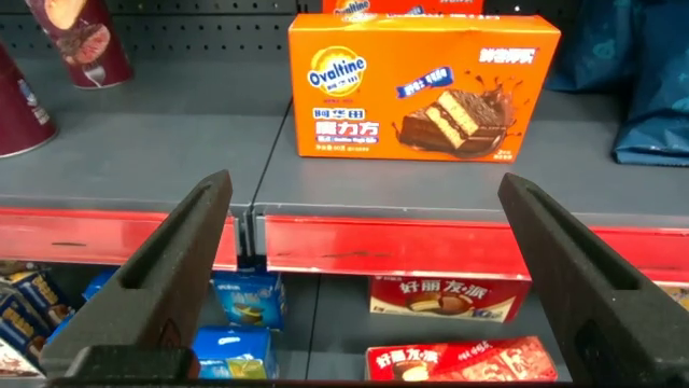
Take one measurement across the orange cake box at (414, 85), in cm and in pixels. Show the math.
Real span ~ 17.5 cm
Edge pixels: (293, 82), (539, 90)
Span in pixels = sqrt((539 - 293)**2 + (90 - 82)**2) = 246 px
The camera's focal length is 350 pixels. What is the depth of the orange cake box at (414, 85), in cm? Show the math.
Distance from the camera = focal length * real span / span in pixels = 350 * 17.5 / 246 = 24.9 cm
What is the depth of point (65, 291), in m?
0.599
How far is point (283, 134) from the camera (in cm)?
32.6
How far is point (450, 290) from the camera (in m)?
0.598
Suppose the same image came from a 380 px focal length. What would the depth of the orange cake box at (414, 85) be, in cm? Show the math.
Distance from the camera = focal length * real span / span in pixels = 380 * 17.5 / 246 = 27.0 cm
